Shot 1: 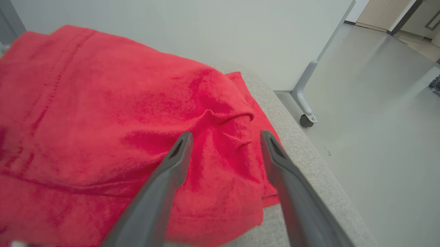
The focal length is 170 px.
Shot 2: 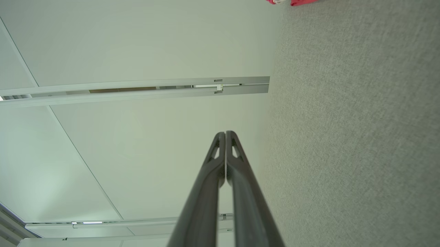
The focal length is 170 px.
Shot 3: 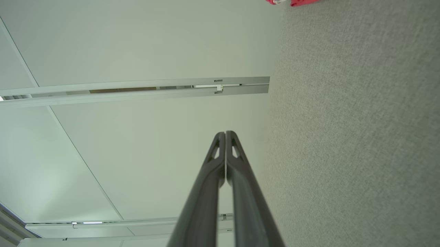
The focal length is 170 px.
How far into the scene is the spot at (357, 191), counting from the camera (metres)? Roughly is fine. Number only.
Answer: 0.16
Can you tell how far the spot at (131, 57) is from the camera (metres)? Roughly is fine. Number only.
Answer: 0.65
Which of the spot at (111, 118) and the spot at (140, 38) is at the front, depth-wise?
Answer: spot at (140, 38)
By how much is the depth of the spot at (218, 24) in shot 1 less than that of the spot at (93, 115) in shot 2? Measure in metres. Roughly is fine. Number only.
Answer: 0.26
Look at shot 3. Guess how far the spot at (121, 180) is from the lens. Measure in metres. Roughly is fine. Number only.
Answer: 1.05
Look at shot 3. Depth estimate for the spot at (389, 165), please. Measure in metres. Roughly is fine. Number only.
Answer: 0.13
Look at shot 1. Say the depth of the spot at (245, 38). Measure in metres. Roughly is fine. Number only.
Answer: 0.59
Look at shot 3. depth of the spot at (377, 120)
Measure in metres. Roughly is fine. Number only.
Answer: 0.13
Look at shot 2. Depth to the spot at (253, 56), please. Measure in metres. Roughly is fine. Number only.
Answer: 0.67
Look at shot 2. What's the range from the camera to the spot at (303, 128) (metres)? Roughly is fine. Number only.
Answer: 0.24
